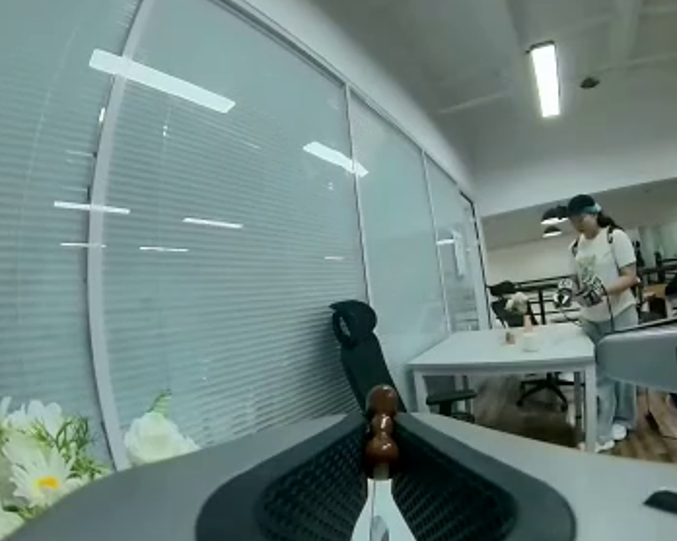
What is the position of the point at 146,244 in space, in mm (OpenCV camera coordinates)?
(-490, -66, 702)

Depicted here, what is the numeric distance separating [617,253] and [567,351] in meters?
0.800

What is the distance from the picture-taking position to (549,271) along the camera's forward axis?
161.84 inches

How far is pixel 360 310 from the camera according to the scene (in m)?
1.185

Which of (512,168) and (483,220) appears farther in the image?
(483,220)

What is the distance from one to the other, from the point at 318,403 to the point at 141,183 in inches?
35.77

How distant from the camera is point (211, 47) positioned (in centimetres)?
89.1

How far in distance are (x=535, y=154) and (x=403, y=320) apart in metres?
3.636

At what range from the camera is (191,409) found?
28.10 inches

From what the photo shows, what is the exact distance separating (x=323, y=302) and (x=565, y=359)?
1.132m

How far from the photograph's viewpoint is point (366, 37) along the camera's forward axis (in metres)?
1.907

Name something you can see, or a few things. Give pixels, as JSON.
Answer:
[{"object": "thin spoon", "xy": [380, 536]}]

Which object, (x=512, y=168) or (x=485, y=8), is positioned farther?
(x=512, y=168)

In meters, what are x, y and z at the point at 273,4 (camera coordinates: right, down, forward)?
(-0.364, -1.295, 1.163)

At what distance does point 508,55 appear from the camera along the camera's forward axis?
8.177 feet

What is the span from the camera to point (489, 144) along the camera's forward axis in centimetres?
389.8

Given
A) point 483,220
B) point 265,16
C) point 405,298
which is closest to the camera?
point 265,16

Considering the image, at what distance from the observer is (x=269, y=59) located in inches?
43.78
